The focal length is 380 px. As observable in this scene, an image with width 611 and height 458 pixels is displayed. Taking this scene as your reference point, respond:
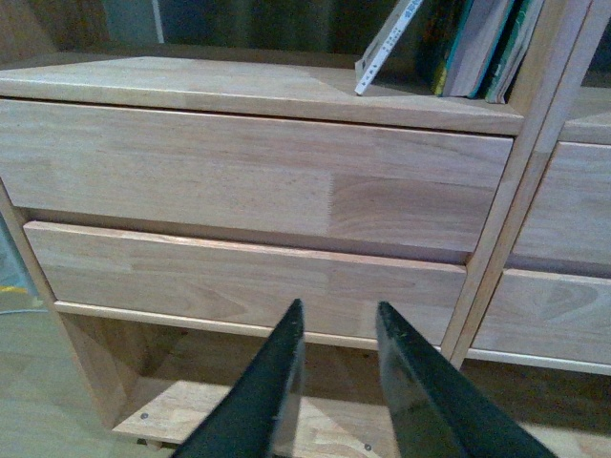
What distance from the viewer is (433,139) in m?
0.354

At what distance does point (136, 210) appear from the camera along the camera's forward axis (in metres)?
0.441

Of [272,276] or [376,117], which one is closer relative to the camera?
[376,117]

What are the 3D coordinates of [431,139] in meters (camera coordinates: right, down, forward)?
(0.117, -0.088, 0.355)

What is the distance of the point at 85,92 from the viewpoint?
372 millimetres

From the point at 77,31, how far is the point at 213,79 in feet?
0.998

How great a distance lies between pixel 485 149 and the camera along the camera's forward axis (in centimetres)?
35.4

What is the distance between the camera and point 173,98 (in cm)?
36.4

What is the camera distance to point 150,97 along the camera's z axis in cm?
36.6

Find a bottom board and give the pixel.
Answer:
(211,411)

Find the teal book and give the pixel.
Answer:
(477,43)

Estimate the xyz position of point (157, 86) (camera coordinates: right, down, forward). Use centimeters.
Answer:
(-14.6, -14.6, 37.3)

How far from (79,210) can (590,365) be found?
2.205 ft

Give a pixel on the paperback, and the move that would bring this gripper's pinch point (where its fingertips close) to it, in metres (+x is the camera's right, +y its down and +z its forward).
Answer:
(382, 49), offset (0.062, -0.192, 0.248)

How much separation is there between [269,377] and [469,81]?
0.394 metres

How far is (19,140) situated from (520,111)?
20.05 inches

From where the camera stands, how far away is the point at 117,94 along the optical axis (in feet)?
1.210

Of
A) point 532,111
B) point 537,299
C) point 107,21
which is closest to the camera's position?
point 532,111

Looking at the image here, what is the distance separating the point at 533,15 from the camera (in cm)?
32.9

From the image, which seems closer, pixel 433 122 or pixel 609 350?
pixel 433 122
